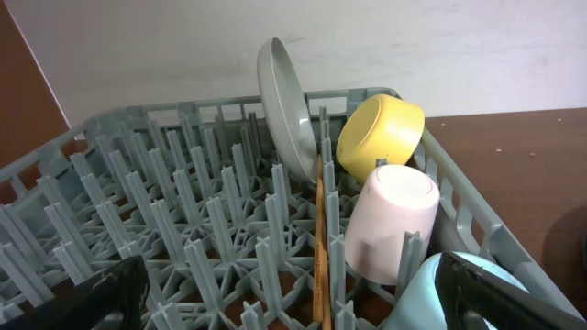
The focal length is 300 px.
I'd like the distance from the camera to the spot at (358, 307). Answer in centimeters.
It's roughly 25.9 centimeters from the lens.
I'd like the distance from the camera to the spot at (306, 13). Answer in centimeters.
It's roughly 52.0 centimeters from the lens.
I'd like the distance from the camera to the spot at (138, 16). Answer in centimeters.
It's roughly 53.6 centimeters from the lens.
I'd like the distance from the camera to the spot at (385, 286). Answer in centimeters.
It's roughly 26.8 centimeters from the lens.
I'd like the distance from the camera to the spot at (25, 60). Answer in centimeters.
It's roughly 55.7 centimeters from the lens.
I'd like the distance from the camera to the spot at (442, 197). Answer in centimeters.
It's roughly 27.8 centimeters from the lens.
